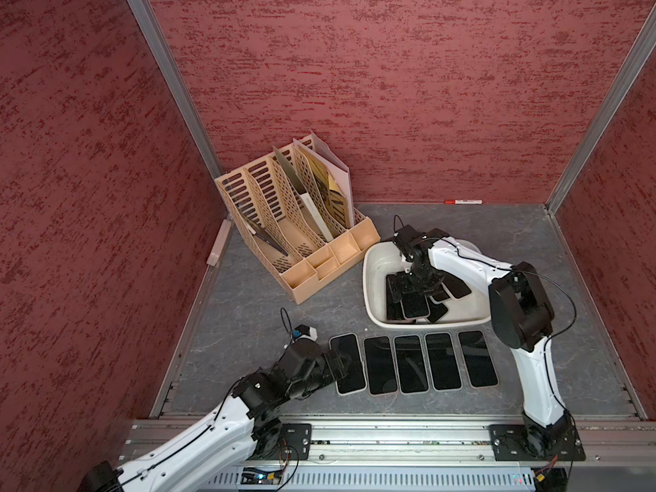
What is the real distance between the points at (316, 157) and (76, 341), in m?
0.653
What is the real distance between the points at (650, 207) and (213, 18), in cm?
115.9
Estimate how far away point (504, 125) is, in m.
1.024
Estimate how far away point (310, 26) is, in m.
0.811
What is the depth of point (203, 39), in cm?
83.8
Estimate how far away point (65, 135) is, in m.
0.600
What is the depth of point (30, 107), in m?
0.541
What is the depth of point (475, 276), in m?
0.623
